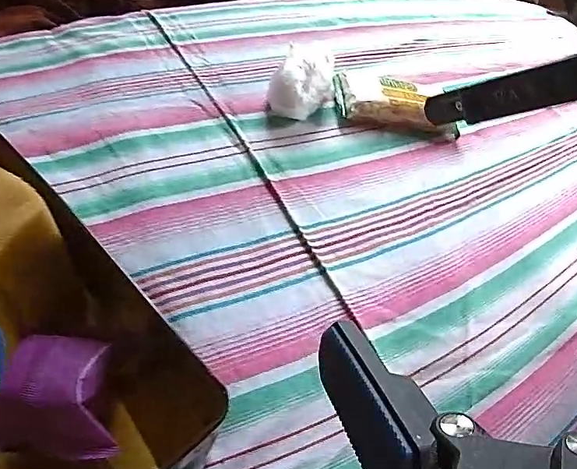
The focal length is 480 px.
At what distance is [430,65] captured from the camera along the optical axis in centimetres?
44.8

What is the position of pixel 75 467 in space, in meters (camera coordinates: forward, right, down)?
(0.164, -0.079, 0.097)

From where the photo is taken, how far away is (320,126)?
34.2 cm

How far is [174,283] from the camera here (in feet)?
0.75

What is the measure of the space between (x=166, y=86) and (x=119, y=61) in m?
0.05

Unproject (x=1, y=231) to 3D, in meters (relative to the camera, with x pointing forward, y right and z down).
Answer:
(0.161, -0.110, 0.000)

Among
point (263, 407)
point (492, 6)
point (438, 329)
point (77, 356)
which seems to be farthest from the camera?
point (492, 6)

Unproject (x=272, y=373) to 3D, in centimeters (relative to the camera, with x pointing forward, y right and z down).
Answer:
(21.0, -0.5, 6.2)

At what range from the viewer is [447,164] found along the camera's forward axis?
0.34m

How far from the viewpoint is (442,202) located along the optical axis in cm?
31.4

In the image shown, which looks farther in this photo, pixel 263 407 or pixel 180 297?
pixel 180 297

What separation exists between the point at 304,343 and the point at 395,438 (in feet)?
0.46

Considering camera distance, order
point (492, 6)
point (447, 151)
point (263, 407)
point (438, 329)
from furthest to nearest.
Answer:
point (492, 6) > point (447, 151) > point (438, 329) > point (263, 407)

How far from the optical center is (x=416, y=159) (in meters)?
0.34

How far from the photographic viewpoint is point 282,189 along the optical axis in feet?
0.95

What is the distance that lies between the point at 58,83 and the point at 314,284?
0.25 m

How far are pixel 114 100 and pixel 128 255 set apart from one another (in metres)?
0.14

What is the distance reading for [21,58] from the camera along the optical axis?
0.34m

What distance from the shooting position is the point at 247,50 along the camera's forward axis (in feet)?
1.30

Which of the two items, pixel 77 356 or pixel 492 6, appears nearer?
pixel 77 356

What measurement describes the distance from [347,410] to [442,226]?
0.22 meters

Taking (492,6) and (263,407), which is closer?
(263,407)

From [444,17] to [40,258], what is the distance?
0.56 meters
